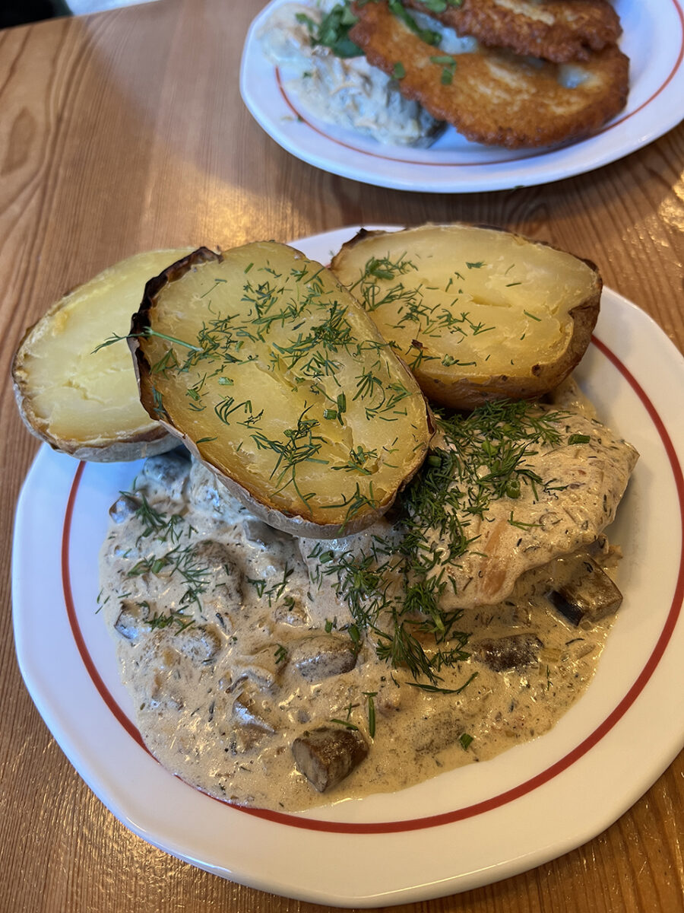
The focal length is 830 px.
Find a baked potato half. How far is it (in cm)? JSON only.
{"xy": [280, 387], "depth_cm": 27.7}
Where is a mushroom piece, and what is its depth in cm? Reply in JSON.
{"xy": [328, 755], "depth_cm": 25.9}
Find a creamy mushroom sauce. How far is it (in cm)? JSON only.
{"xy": [296, 652], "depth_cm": 28.3}
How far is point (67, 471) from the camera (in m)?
0.340
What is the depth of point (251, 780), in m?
0.265
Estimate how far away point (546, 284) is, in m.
0.310
